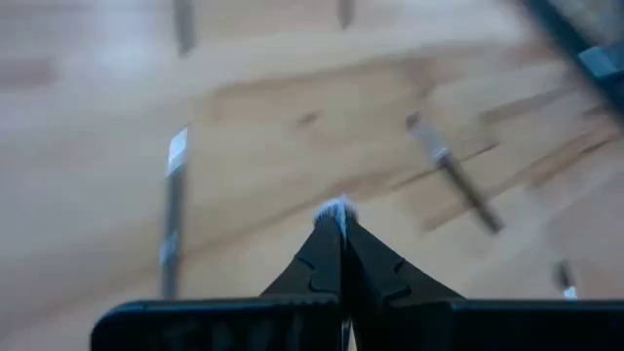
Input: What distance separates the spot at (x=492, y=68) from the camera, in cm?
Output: 42.5 cm
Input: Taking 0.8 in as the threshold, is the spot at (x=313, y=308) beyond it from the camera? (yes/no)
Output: yes
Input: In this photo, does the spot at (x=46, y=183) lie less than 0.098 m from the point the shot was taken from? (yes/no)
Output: no
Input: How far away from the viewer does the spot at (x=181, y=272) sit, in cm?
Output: 18.7 cm
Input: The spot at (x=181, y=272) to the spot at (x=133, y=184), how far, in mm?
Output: 64 mm
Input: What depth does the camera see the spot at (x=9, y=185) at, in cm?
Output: 17.5 cm
